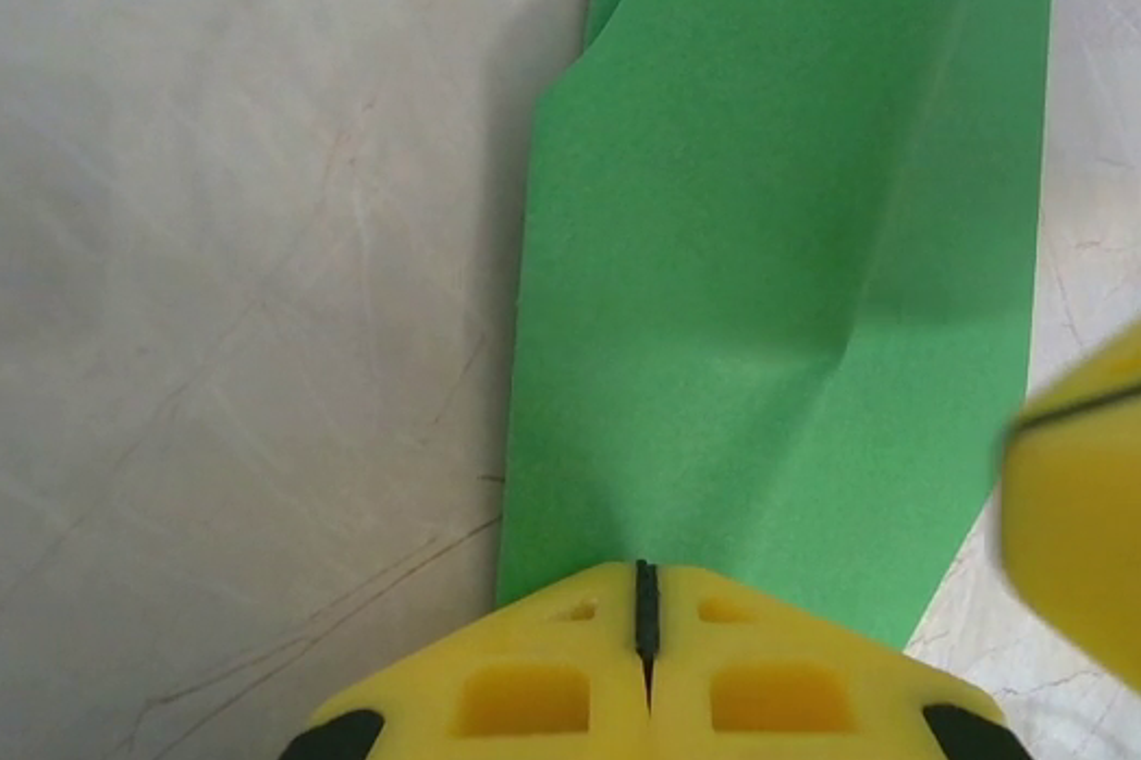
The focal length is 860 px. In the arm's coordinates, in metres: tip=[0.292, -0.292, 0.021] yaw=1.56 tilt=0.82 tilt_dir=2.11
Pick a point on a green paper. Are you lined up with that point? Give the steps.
Green paper: pixel (787, 181)
Going straight down, the gripper lands at: (623, 604)
Offset right in the picture ~ 0.021 m
Offset up in the picture ~ 0.047 m
Picture right, in the arm's axes = (cos(yaw), sin(yaw)) = (cos(1.56), sin(1.56)) = (0.011, 1.000)
Picture up, in the arm's axes = (-sin(yaw), cos(yaw)) = (-1.000, 0.011)
Move = offset right * picture right + offset up * picture up = 0.021 * (0.011, 1.000) + 0.047 * (-1.000, 0.011) = (-0.047, 0.022) m
Target = tip + move = (0.292, -0.292) + (-0.047, 0.022) = (0.245, -0.270) m
Distance to move = sqrt((-0.047)**2 + 0.022**2) = 0.052 m
Lined up (within 0.02 m)? 0.052 >= 0.02, so no
